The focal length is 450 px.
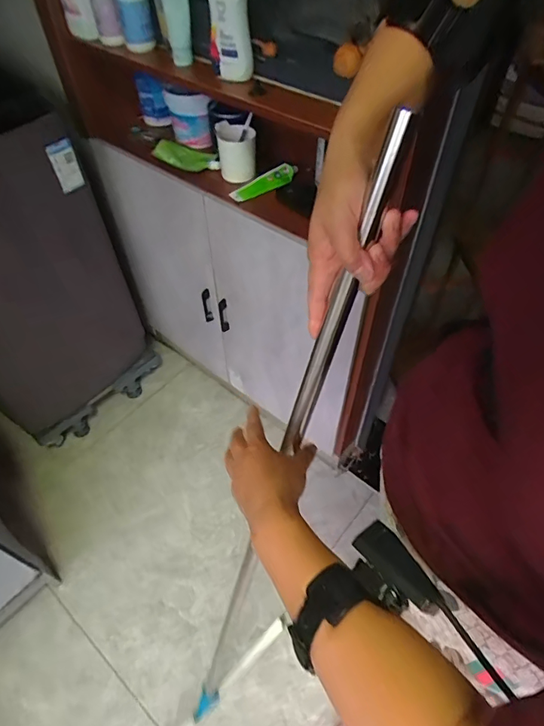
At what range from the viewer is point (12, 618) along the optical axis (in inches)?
44.89

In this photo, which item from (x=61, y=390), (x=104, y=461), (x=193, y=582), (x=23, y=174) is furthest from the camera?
(x=61, y=390)

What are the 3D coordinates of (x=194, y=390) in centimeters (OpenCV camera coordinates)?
(-27.7, 9.7, 159.6)

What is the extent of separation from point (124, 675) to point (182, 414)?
2.414ft

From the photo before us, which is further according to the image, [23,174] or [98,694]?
[98,694]

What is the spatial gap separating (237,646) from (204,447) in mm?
574

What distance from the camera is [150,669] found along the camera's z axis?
1078 mm

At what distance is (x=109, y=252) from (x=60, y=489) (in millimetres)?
732

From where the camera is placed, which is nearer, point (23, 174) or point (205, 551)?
point (23, 174)

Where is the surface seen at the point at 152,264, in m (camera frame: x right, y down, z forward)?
(-0.373, -0.307, 1.395)

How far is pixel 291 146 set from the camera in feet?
3.295

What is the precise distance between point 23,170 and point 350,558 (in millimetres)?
1244

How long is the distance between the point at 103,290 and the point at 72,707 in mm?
1148

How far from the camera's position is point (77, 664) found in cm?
109.4

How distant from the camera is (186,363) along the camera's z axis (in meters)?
1.668

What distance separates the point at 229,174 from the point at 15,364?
0.999m

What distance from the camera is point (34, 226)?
3.656 feet

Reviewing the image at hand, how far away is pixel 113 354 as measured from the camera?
5.612ft

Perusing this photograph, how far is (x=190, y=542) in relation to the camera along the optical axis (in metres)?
1.263

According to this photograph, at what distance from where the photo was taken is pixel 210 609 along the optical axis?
1.159 metres

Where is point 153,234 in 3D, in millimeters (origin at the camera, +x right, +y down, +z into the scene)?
(-338, -369, 1278)

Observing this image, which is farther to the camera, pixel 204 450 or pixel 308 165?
pixel 204 450

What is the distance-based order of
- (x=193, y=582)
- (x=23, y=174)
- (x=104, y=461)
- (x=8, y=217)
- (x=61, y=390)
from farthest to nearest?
(x=61, y=390) > (x=104, y=461) > (x=193, y=582) > (x=8, y=217) > (x=23, y=174)
